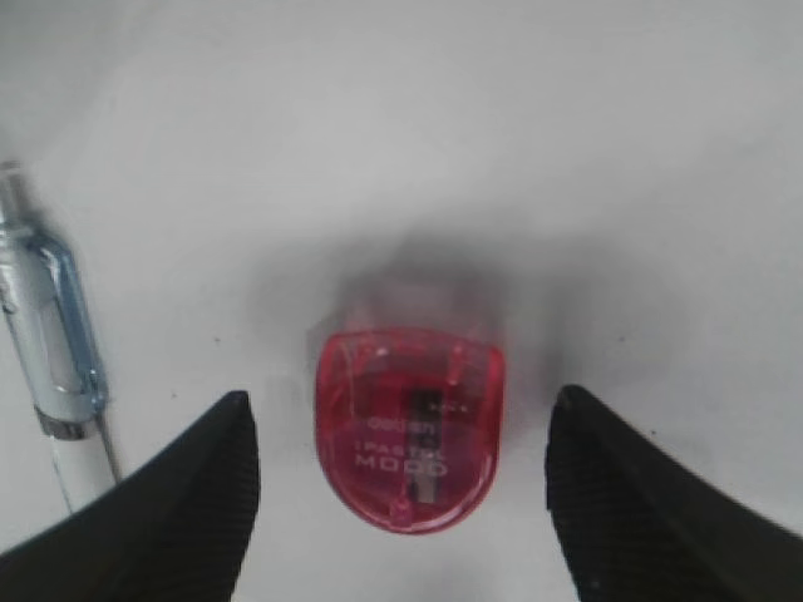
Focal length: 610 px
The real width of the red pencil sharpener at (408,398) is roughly 0.036 m.
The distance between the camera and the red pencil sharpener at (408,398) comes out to 0.118 m.
